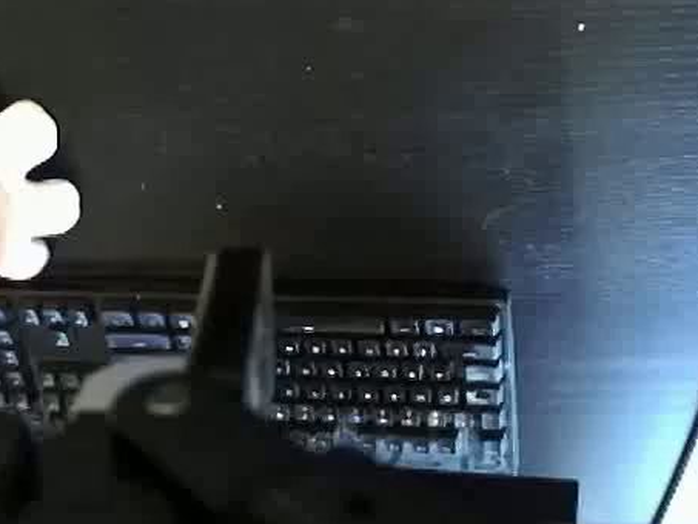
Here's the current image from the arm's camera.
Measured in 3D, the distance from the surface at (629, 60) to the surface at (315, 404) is 0.33 metres.
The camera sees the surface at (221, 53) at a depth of 0.69 metres.
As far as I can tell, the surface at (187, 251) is 0.80 metres from the camera.
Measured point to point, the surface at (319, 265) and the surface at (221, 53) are 0.17 metres apart.
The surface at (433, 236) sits 0.75 metres from the camera.
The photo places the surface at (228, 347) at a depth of 0.13 metres.
